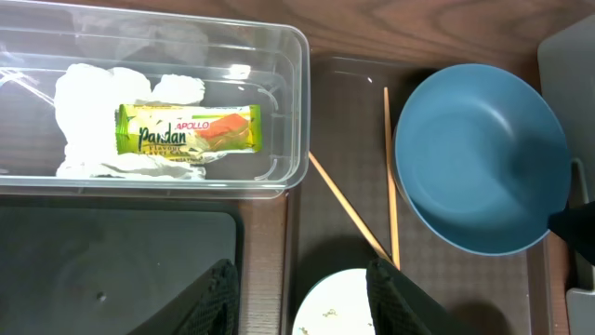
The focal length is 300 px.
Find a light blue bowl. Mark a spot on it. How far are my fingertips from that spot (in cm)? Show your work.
Where the fingertips would meet: pixel (296, 274), depth ~ 9.5 cm
Light blue bowl: pixel (482, 154), depth ~ 36.0 cm
Forward = object depth - fingertip depth = 36.0 - 9.5 = 26.5 cm
Right of the fingertips ~ 22.0 cm
Down from the fingertips ~ -4.9 cm
Straight-line distance = sqrt(forward**2 + right**2 + down**2) = sqrt(26.5**2 + 22.0**2 + (-4.9)**2) = 34.8 cm
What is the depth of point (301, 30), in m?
0.36
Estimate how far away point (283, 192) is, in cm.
32.3
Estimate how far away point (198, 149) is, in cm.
28.9
